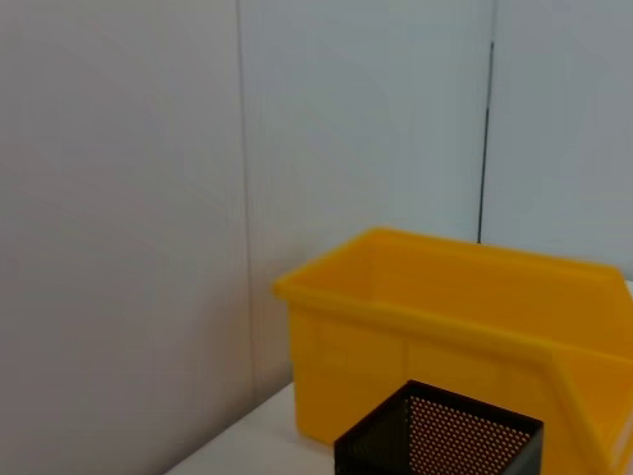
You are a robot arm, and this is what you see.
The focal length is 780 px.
Looking at point column 376, row 103 and point column 458, row 339, the camera sits closer to point column 458, row 339.
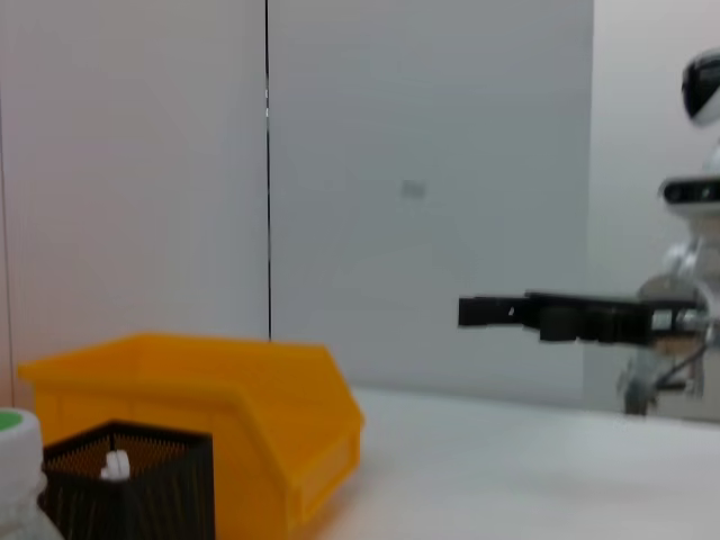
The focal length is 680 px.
Looking at point column 541, row 156 and point column 548, row 479, the camera sits closer to point column 548, row 479.
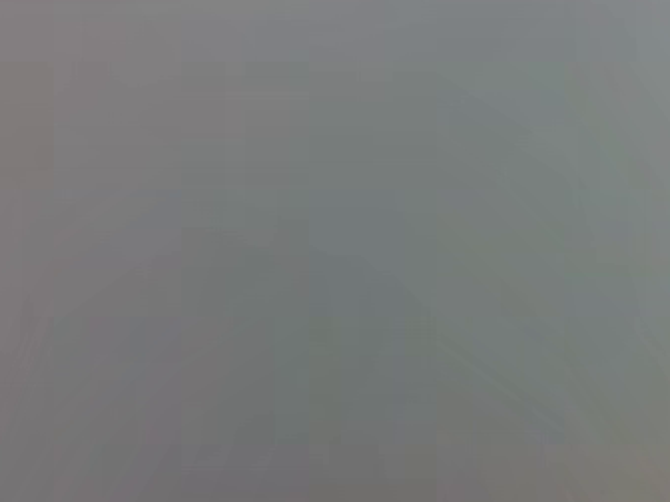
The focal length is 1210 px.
Looking at point column 182, row 138 and point column 495, row 88, the camera sits closer to point column 182, row 138.
